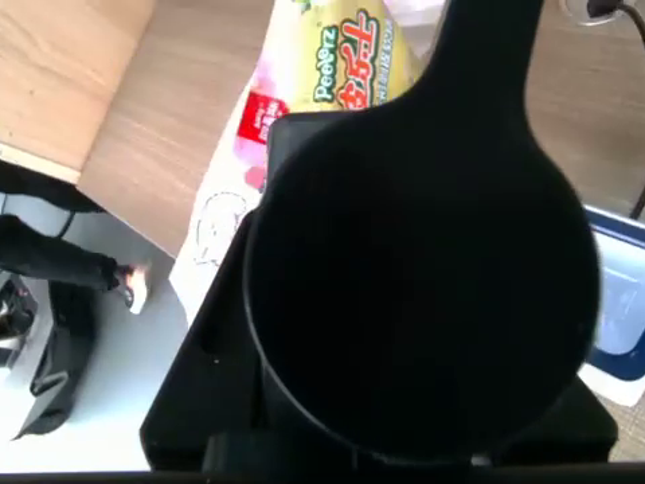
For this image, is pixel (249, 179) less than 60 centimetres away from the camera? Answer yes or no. yes
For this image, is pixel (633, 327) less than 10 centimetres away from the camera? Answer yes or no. no
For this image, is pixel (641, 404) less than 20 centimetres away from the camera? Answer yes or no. no
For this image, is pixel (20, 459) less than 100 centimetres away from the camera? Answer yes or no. no
